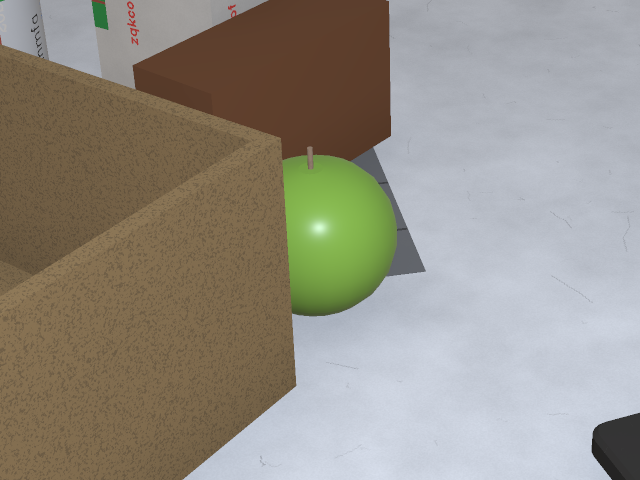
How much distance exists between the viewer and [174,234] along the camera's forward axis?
50.1 cm

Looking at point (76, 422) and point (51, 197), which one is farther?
point (51, 197)

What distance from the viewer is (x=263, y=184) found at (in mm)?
535

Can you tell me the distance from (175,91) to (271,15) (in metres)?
0.087

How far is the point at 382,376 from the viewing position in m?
0.603

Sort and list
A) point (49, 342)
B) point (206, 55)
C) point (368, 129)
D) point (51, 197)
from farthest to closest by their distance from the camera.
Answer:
1. point (368, 129)
2. point (206, 55)
3. point (51, 197)
4. point (49, 342)

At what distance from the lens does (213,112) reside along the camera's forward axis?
66.4 centimetres

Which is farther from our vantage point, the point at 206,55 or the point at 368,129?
the point at 368,129

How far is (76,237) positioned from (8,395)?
0.188m

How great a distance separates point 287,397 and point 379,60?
23.4 cm

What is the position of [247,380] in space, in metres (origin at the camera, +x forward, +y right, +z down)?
(0.568, -0.029, 0.057)

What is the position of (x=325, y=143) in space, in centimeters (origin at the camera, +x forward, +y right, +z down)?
(74.1, 0.3, -5.1)

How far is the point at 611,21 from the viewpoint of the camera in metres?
0.909

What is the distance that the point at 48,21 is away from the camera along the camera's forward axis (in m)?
0.946

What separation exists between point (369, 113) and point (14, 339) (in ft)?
1.153

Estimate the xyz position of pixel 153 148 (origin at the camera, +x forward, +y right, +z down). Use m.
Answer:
(0.574, -0.068, -0.037)

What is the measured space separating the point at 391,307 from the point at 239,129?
14.3 cm

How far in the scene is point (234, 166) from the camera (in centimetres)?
51.8

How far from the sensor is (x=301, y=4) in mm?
745

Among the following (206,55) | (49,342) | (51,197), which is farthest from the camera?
(206,55)

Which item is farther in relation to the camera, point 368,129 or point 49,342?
point 368,129

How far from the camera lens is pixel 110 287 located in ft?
1.580

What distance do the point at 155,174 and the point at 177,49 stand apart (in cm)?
14.0
